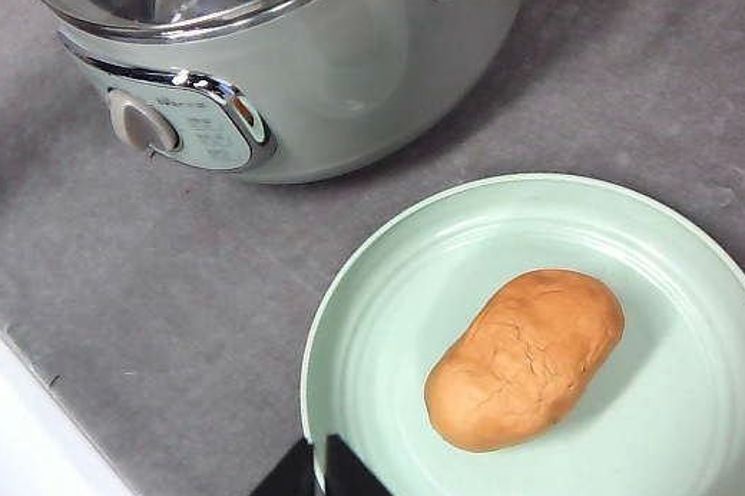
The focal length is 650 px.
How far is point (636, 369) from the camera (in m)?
0.289
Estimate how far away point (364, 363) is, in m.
0.325
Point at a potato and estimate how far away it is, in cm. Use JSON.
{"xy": [520, 369], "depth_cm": 25.4}
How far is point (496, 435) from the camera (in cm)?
26.1
